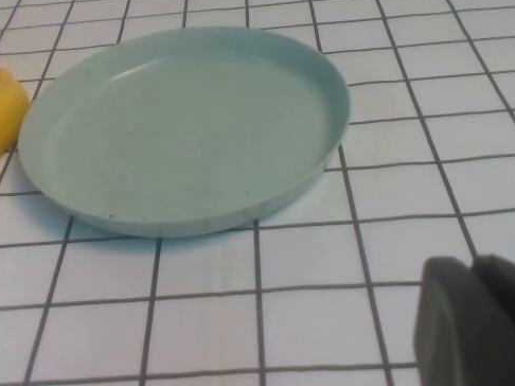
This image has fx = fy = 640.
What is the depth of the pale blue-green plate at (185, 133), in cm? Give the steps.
Actual size ≈ 18.8 cm
Opposite edges: (19, 153), (349, 112)
Apparent size = √((349 − 19)² + (153 − 112)²) = 333 px
Depth = focal length × actual size ÷ apparent size = 640 × 18.8 ÷ 333 = 36.1 cm
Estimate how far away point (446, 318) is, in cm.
10.2
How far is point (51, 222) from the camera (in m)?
0.341
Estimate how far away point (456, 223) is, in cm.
31.0
